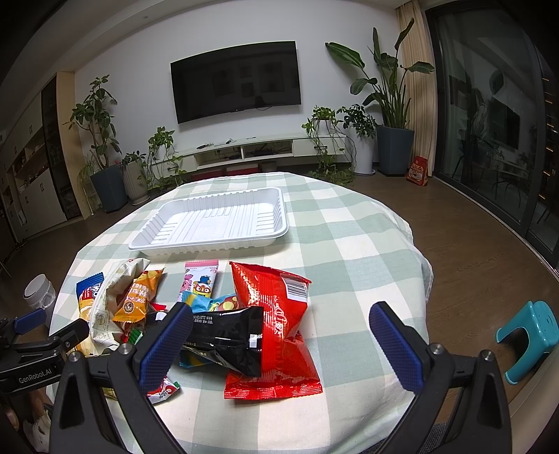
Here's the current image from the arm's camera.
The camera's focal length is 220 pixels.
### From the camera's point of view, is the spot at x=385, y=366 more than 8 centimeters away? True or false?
True

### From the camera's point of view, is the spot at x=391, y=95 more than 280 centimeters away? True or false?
False

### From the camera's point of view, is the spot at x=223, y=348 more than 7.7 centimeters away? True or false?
True

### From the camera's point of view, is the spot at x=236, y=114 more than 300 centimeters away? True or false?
False

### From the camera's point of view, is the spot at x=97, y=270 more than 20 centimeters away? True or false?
True

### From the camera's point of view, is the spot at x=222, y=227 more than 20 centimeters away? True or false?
True

